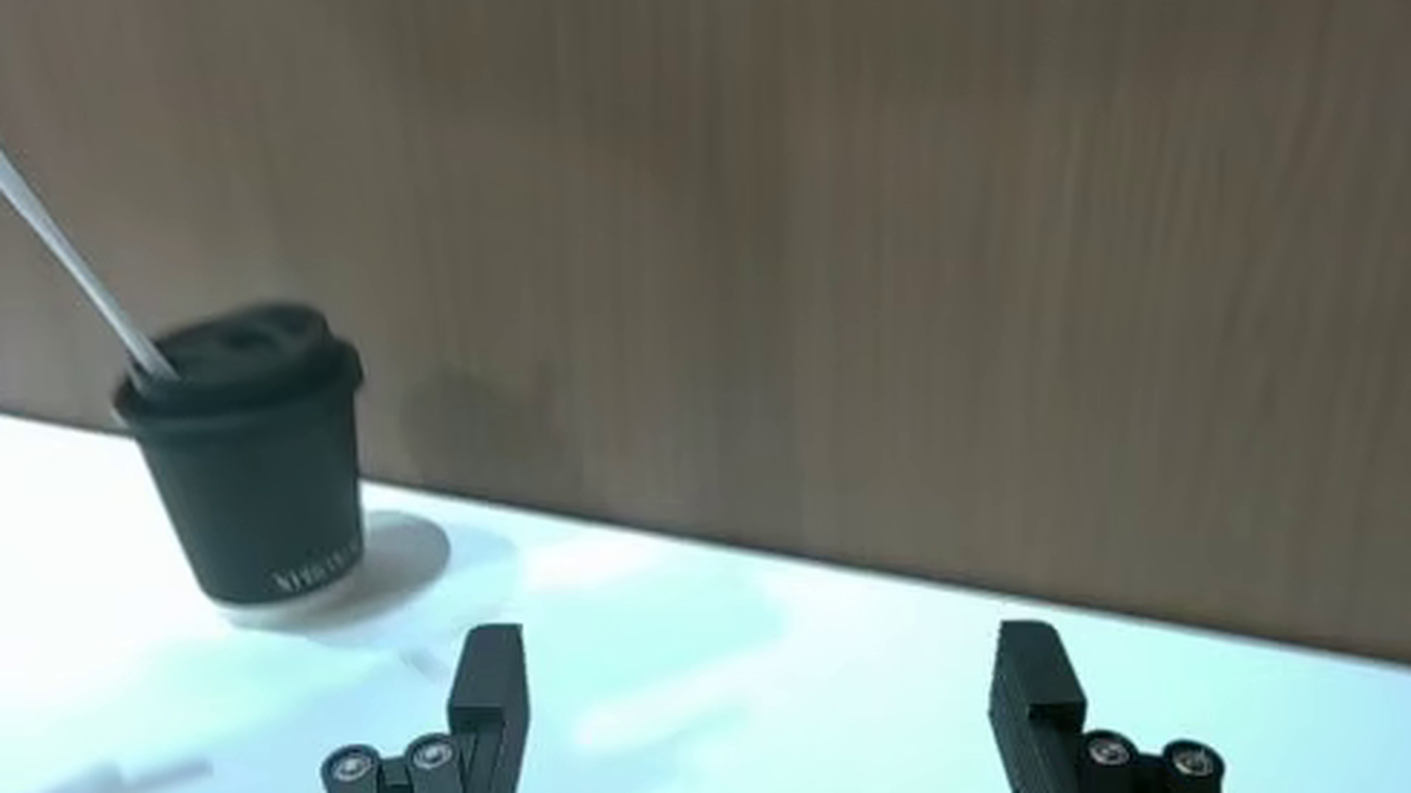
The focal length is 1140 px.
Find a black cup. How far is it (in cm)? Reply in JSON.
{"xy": [245, 438], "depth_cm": 38.9}
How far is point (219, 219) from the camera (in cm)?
51.0
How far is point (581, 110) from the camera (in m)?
0.419
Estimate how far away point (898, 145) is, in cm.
38.0
